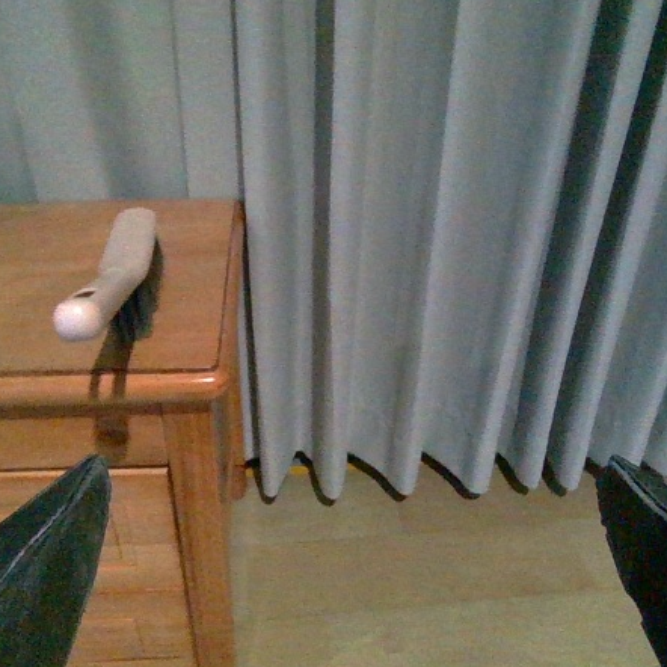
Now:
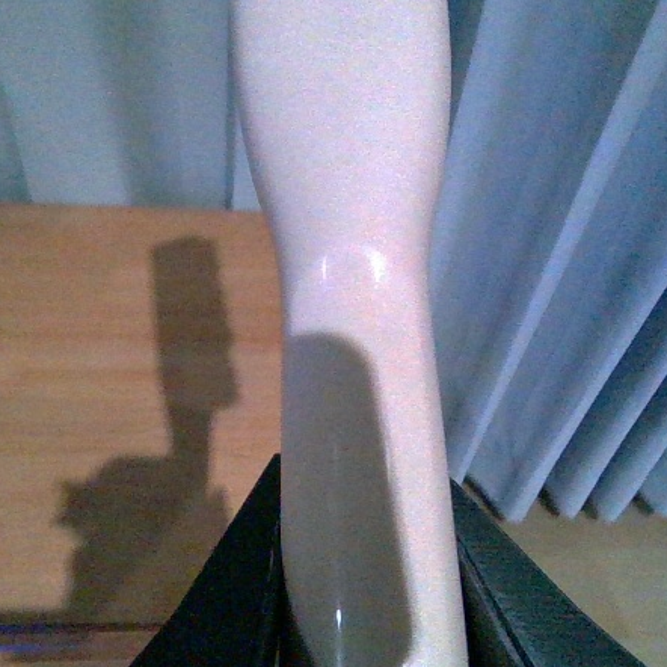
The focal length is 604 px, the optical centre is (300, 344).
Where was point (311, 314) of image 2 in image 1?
moved
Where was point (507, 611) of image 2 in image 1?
on the gripper
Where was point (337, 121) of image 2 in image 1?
out of view
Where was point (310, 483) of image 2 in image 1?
moved
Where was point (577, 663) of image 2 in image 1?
on the gripper
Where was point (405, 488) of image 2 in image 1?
moved
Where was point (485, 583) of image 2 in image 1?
on the gripper
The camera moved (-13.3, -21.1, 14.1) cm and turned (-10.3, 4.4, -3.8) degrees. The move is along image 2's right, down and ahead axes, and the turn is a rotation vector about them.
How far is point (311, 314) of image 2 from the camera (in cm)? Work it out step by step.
In image 1: it moved, so can't triangulate
Depth by eye ≈ 8.4 cm
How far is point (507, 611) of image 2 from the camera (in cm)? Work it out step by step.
In image 1: it moves with the camera, so can't triangulate
Depth by eye ≈ 6.6 cm
